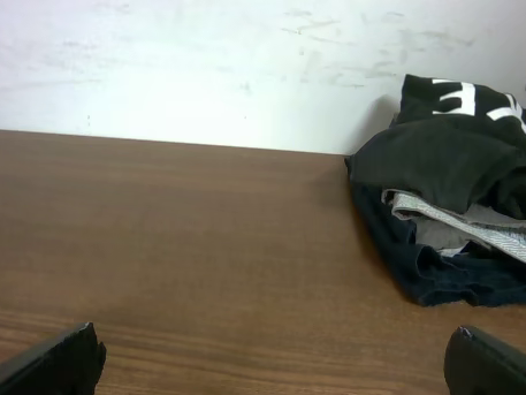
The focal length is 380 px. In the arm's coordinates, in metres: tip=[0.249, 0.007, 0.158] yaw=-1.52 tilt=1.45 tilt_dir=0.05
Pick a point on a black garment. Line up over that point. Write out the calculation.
Black garment: at (520, 162)
Where the gripper would land: below the image
Offset right in the image ~ 0.229 m
Offset up in the image ~ 0.253 m
Image right, in the arm's axes = (cos(yaw), sin(yaw)) = (cos(-1.52), sin(-1.52)) = (0.051, -0.999)
Image up, in the arm's axes = (-sin(yaw), cos(yaw)) = (0.999, 0.051)
Move = offset right * image right + offset up * image up = 0.229 * (0.051, -0.999) + 0.253 * (0.999, 0.051) = (0.264, -0.216) m
Goal = tip + move = (0.249, 0.007) + (0.264, -0.216) = (0.513, -0.209) m
Distance to move = sqrt(0.264**2 + (-0.216)**2) = 0.341 m
Lined up to begin with (within 0.02 m)? 0.341 >= 0.02, so no
